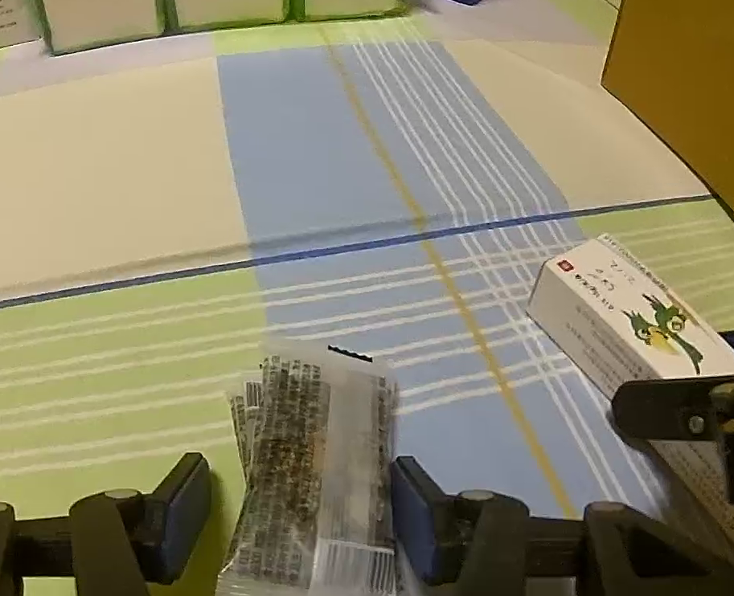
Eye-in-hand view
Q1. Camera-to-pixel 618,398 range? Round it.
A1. 18 centimetres

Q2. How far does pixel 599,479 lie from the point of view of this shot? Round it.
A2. 18 centimetres

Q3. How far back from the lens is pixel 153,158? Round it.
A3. 27 centimetres

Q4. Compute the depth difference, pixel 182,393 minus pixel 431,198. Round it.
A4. -8 centimetres

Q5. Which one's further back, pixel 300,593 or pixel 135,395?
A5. pixel 135,395

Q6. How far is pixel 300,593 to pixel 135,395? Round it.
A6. 9 centimetres

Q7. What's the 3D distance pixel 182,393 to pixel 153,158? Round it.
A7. 13 centimetres

